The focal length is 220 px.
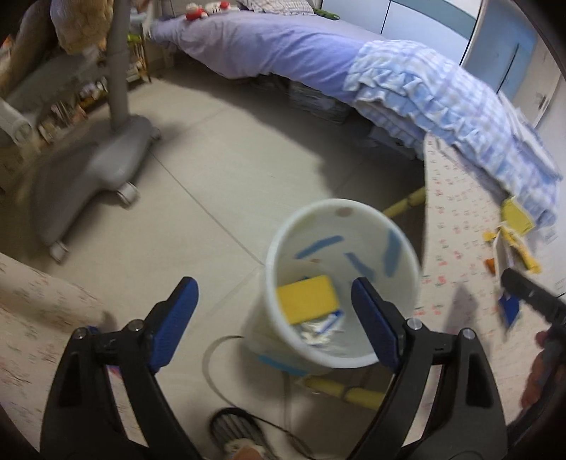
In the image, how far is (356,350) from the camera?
0.673 feet

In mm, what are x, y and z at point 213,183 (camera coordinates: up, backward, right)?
(117, -629, -182)

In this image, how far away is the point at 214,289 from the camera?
0.478 m

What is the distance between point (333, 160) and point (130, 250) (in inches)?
28.21

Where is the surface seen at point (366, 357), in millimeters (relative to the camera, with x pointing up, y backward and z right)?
(-128, -165, 87)

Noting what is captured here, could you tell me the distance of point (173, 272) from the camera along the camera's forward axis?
484 millimetres

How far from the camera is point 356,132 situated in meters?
0.858

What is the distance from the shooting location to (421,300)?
190 mm

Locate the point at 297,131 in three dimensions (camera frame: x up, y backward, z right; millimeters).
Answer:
(359, -800, 90)

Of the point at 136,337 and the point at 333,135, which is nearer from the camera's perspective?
the point at 136,337

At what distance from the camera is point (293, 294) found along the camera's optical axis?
30.7 centimetres

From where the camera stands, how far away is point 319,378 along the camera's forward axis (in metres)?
0.358

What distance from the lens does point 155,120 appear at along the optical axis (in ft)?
2.571

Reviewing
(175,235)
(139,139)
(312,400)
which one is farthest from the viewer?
(139,139)

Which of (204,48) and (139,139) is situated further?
(204,48)

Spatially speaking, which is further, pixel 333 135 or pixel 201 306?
pixel 333 135

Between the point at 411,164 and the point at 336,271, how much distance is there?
2.444ft

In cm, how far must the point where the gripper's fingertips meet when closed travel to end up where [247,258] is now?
40.4

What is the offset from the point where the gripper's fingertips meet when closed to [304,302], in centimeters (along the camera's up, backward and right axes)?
(-8.1, -17.1, 4.4)

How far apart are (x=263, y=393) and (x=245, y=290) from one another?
0.248 meters

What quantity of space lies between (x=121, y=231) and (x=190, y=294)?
1.886 ft

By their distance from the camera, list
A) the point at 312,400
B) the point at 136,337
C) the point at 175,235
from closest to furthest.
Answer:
1. the point at 136,337
2. the point at 312,400
3. the point at 175,235

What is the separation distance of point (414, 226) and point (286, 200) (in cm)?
44.6

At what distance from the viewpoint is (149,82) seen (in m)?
1.010

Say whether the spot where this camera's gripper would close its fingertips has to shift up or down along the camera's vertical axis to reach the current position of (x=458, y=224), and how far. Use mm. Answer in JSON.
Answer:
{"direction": "up", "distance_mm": 32}

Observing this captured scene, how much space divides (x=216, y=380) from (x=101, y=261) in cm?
43.9

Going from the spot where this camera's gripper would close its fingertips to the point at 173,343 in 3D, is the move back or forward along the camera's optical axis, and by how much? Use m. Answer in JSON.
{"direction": "back", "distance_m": 0.056}
